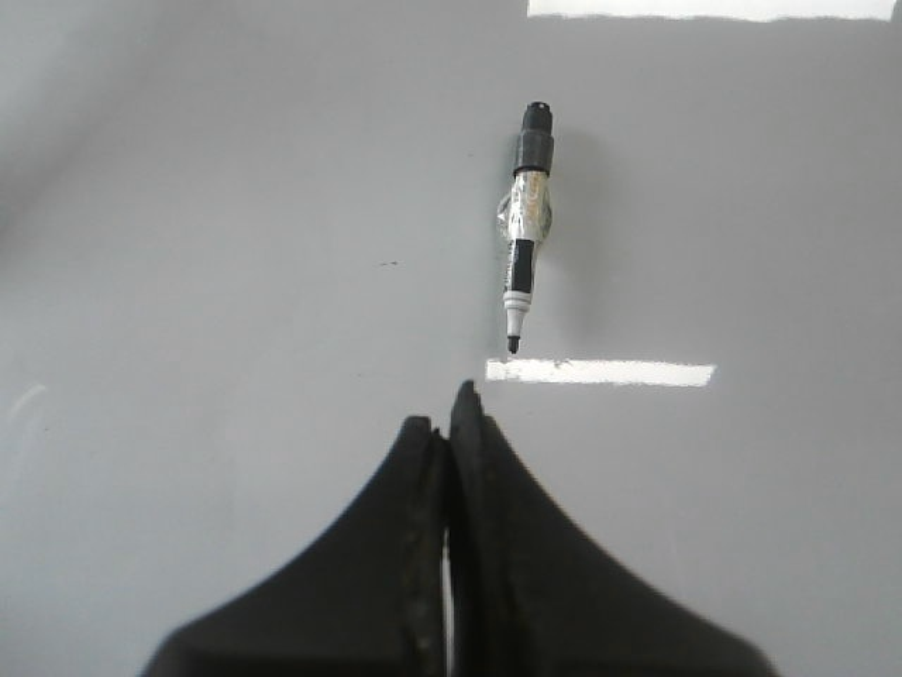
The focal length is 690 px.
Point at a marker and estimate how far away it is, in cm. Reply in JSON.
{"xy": [524, 217], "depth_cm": 35.7}
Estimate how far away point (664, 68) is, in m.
0.402
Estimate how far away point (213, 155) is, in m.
0.390
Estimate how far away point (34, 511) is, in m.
0.353
